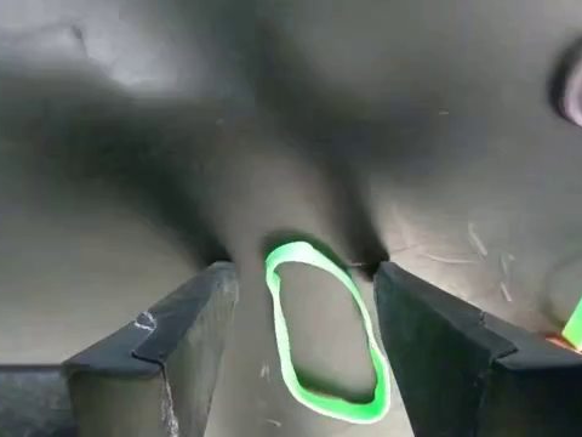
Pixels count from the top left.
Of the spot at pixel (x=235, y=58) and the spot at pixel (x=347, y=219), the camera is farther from the spot at pixel (x=347, y=219).
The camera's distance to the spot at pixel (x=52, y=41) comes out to 0.074 meters.
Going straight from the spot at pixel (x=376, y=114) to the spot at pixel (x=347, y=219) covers 0.028 meters.
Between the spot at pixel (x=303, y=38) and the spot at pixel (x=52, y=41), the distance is 0.050 meters.
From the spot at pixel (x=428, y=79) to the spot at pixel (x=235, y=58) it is 0.044 meters.
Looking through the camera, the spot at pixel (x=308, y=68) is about 0.085 meters away.
